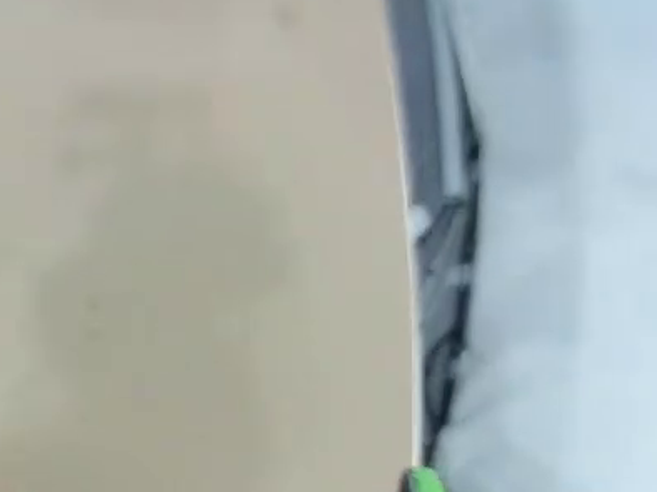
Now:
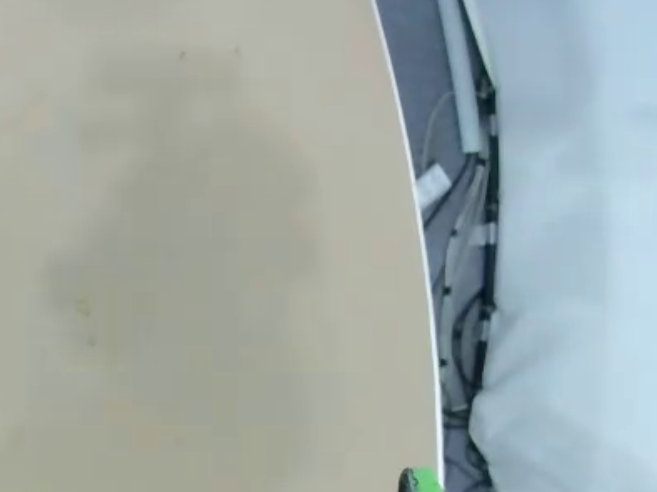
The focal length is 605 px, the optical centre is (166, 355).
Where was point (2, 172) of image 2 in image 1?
[23, 170]
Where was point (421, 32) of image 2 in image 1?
[413, 74]
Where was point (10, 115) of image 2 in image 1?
[36, 117]
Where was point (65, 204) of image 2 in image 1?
[81, 205]
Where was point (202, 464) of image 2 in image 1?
[189, 463]
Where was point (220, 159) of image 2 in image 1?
[229, 176]
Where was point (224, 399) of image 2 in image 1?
[214, 402]
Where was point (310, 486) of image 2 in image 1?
[290, 491]
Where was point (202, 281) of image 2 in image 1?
[203, 288]
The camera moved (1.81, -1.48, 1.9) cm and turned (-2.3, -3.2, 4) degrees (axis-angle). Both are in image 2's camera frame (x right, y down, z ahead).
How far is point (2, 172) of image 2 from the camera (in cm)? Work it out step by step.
Same point in image 1: (23, 170)
Lens distortion: too large to triangulate
Estimated depth ≈ 31.6 cm
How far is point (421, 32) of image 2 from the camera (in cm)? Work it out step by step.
Same point in image 1: (413, 74)
Lens distortion: too large to triangulate
Estimated depth ≈ 105.5 cm
